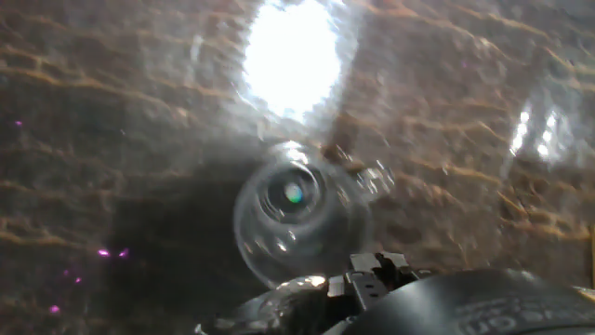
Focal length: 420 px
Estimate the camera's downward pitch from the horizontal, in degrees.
About 81°
